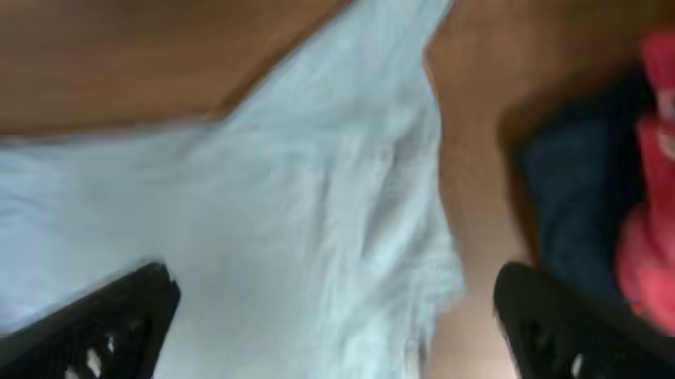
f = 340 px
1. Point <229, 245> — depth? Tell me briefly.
It's about 13.7 inches away.
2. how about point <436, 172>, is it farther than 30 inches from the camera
No
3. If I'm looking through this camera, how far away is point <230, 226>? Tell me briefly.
Roughly 13.6 inches from the viewpoint.
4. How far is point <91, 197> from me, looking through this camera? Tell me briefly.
About 14.8 inches.
